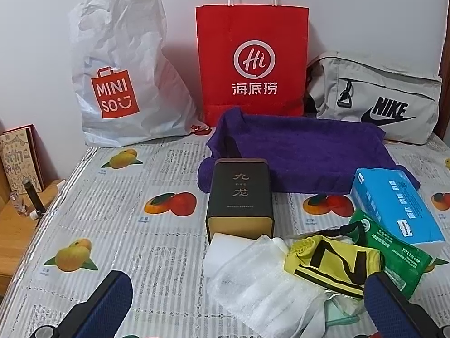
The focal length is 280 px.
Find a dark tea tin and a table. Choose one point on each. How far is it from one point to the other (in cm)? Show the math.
Dark tea tin: at (239, 196), depth ~ 34.1 cm
Table: at (172, 241), depth ~ 36.5 cm
Offset across the image ~ 11.1 cm
Depth offset = 36.5 - 34.1 = 2.4 cm
Distance = sqrt(offset across the image**2 + depth offset**2) = sqrt(11.1**2 + 2.4**2) = 11.4 cm
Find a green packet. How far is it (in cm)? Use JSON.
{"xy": [394, 254], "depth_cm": 28.5}
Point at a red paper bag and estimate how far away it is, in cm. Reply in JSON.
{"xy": [253, 55], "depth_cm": 51.8}
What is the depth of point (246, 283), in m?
0.287
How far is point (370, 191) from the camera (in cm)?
36.7
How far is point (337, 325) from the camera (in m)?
0.271
